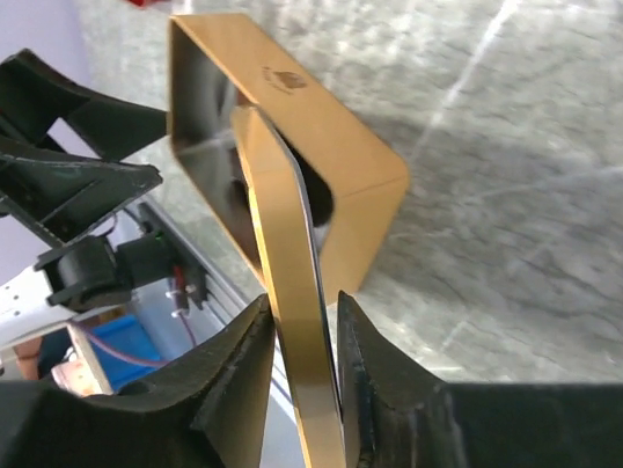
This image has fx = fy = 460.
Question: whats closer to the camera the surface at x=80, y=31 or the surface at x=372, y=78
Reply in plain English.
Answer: Closer: the surface at x=372, y=78

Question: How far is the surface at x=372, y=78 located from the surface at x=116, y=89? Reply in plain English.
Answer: Straight line: 0.497 meters.

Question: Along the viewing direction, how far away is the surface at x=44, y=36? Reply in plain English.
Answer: Around 0.672 meters.

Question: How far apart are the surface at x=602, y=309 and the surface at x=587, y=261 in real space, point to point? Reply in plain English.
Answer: Approximately 0.020 meters.

